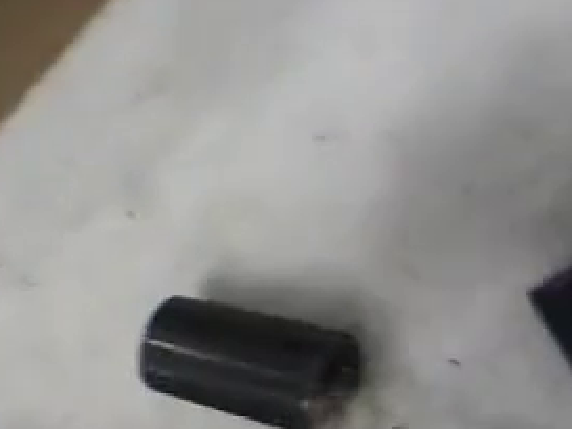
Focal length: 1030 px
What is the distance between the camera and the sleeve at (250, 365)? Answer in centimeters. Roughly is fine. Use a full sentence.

From where the picture was taken, the sleeve at (250, 365) is about 17 cm away.

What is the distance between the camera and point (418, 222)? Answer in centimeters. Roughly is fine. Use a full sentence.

From where the picture was taken, point (418, 222) is about 17 cm away.

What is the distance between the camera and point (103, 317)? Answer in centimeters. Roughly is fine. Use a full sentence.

From where the picture was taken, point (103, 317) is about 20 cm away.

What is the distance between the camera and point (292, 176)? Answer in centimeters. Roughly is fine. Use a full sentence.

From where the picture was taken, point (292, 176) is about 18 cm away.

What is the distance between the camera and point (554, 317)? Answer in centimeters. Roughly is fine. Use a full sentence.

From where the picture was taken, point (554, 317) is about 15 cm away.

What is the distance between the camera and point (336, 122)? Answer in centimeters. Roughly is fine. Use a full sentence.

From where the picture was taken, point (336, 122) is about 17 cm away.

